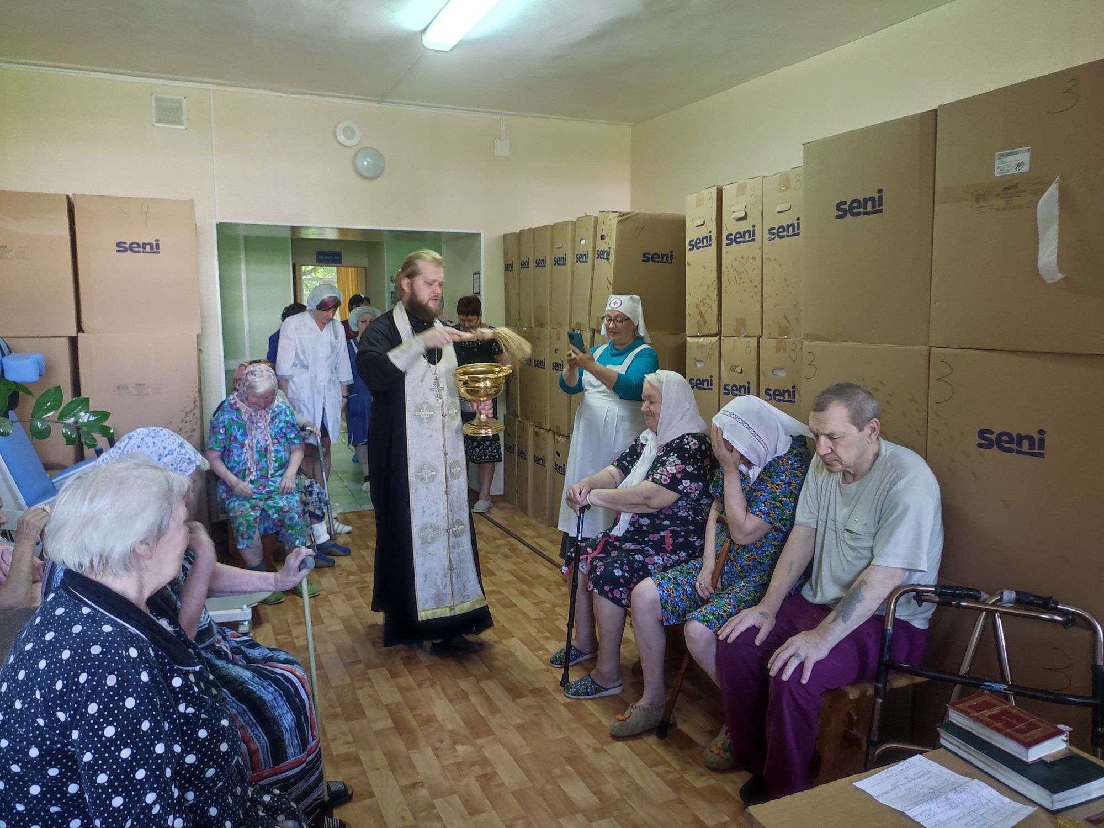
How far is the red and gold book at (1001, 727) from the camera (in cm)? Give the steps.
Endpoints: (952, 701), (1059, 751)
Actual size ≈ 22.9 cm
Apparent size = √((1059 − 952)² + (751 − 701)²) = 118 px
Focal length ≈ 770 px
Distance = focal length × actual size ÷ apparent size = 770 × 22.9 ÷ 118 = 149.4 cm
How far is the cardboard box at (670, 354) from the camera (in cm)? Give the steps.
Endpoints: (683, 333), (683, 375)
Actual size ≈ 23.9 cm
Apparent size = 375 − 333 = 42 px
Distance = focal length × actual size ÷ apparent size = 770 × 23.9 ÷ 42 = 438.2 cm
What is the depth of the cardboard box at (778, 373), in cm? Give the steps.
Endpoints: (791, 338), (791, 415)
Actual size ≈ 32.8 cm
Apparent size = 415 − 338 = 77 px
Distance = focal length × actual size ÷ apparent size = 770 × 32.8 ÷ 77 = 328.0 cm
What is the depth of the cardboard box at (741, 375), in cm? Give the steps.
Endpoints: (722, 337), (722, 406)
Actual size ≈ 31.7 cm
Apparent size = 406 − 337 = 69 px
Distance = focal length × actual size ÷ apparent size = 770 × 31.7 ÷ 69 = 353.8 cm
